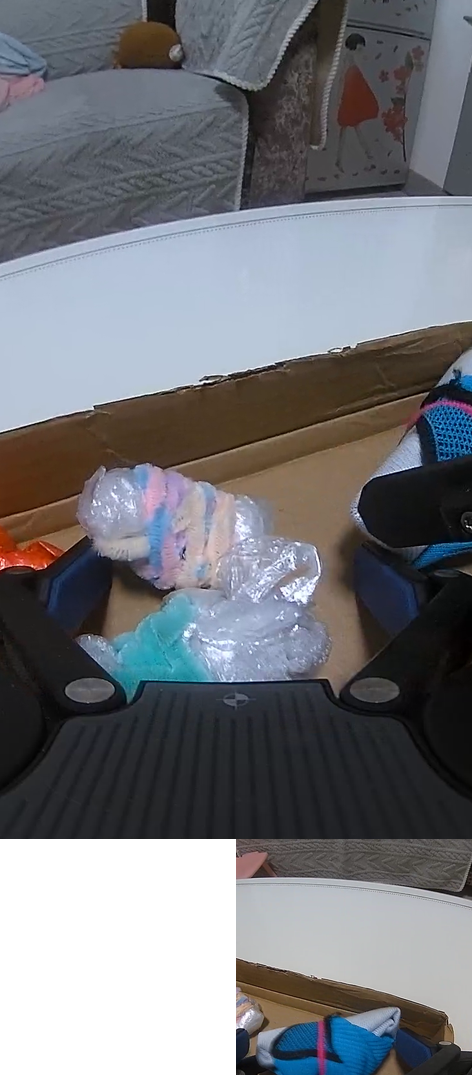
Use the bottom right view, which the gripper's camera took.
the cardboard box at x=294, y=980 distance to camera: 179mm.
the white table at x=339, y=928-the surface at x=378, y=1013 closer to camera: The surface at x=378, y=1013.
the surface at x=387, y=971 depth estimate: 230mm.
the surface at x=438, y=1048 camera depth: 92mm.
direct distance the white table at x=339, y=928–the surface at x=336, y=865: 833mm.
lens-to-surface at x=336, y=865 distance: 1001mm.
